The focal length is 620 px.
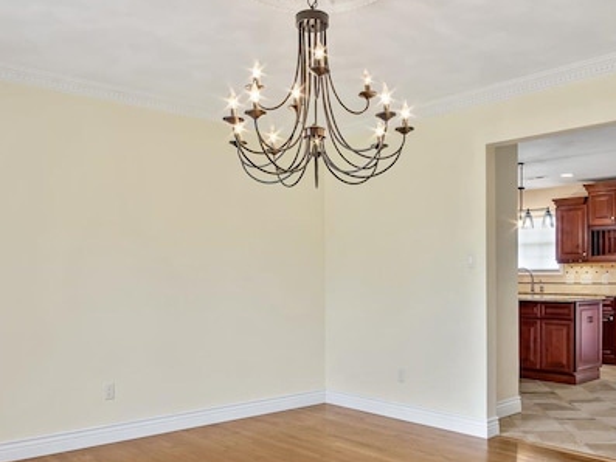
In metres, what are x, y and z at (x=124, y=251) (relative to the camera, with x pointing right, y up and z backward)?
(-1.46, -0.18, -5.10)

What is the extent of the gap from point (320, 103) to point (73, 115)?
1.92m

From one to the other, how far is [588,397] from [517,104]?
130 inches

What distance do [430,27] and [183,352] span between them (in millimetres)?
3348

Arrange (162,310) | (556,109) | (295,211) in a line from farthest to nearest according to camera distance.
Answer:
1. (295,211)
2. (162,310)
3. (556,109)

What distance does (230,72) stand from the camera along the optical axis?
4.55m

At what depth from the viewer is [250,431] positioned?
16.8ft

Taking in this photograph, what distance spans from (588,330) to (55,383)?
5.69 meters

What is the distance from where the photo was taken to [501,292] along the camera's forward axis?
546cm

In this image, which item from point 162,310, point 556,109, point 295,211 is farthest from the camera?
point 295,211

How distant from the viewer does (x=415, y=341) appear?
540cm

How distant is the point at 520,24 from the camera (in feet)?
11.7

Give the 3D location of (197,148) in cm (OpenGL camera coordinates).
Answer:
(-96, 72, -558)

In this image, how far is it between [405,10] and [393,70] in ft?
3.31

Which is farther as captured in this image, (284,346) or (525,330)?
(525,330)

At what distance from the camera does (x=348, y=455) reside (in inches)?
173

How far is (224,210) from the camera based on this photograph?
5703mm

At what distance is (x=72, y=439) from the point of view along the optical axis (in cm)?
472

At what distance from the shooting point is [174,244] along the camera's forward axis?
212 inches

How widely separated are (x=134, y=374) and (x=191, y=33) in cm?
276

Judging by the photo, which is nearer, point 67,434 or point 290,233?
point 67,434

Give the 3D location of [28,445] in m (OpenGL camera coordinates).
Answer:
(-2.00, -1.55, -4.53)

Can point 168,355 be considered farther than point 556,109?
Yes
